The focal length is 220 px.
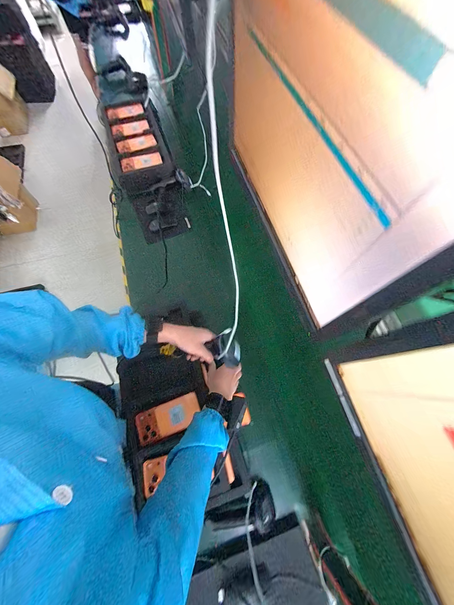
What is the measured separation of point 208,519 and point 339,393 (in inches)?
20.75

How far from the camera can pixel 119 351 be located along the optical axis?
16.73 inches

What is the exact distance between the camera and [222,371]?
56.9cm

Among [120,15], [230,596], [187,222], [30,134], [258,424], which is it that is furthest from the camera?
[30,134]

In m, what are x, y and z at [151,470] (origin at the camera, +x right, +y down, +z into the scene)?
(-0.179, 0.397, 0.508)

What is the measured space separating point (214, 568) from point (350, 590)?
28.9 centimetres

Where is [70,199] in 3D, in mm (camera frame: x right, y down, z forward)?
(-1223, -810, 1687)

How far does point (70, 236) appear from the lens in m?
1.58

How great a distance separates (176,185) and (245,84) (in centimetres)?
60.6

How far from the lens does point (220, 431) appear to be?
44.2cm

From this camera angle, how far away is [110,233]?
64.30 inches

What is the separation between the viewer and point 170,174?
0.84 m

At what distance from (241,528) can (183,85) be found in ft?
5.55

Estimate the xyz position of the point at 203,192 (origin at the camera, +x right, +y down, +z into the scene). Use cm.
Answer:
(-9.2, -44.3, 86.4)

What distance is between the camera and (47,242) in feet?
5.11

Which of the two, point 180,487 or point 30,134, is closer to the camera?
point 180,487

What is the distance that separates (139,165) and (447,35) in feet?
3.24

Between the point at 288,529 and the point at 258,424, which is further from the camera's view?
the point at 258,424

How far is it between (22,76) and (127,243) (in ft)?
7.18

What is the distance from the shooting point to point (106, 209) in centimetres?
167.5

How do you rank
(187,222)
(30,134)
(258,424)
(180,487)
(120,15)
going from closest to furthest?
(180,487)
(258,424)
(187,222)
(120,15)
(30,134)

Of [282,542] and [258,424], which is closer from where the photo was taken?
[282,542]

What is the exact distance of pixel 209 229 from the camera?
820 millimetres
